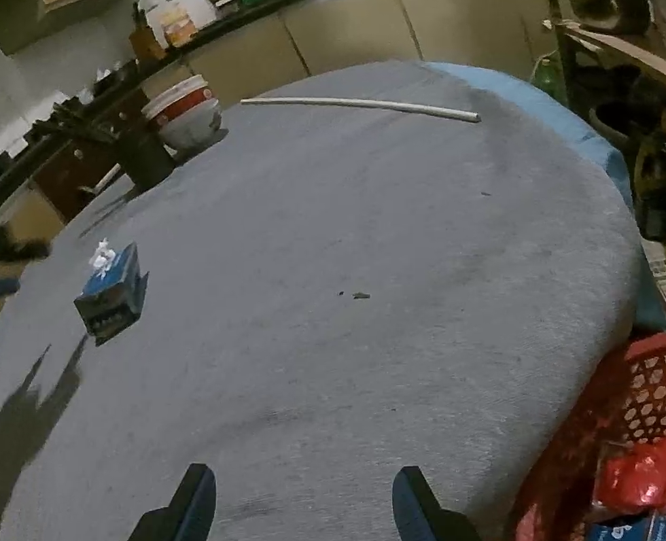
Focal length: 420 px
Q: What's the range from the camera to the white rod at column 359, row 102? I need it in mm. A rough figure will do. Format: JSON
A: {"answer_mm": 509}
Q: Find the distance between the carton at column 113, row 292 and the white rod at column 359, row 102. I need it in mm. A rough figure will do. Format: JSON
A: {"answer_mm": 371}
Q: How much distance separates the camera from the counter at column 361, row 258? I need it in mm. A rough figure will do. Format: JSON
A: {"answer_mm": 278}
Q: Is point column 556, row 213 farther from the camera than the carton at column 113, row 292, or is it the other way around? Format: JSON
A: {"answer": "carton at column 113, row 292"}
Q: How far away from the viewer does point column 338, row 486 sit? I need it in mm. A rough figure will do. Format: JSON
A: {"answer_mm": 165}
Q: What is the true 3D distance from the counter at column 361, row 258 to point column 225, row 107? I need it in mm. A rough figure will do. Format: JSON
A: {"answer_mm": 1529}
Q: How far away does point column 450, row 217 sit from the point where this was shot? I need it in mm. A rough figure will do. Format: JSON
A: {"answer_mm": 278}
Q: What is the depth value of point column 225, row 107? I need it in mm. A rough figure will do. Format: JSON
A: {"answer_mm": 1580}
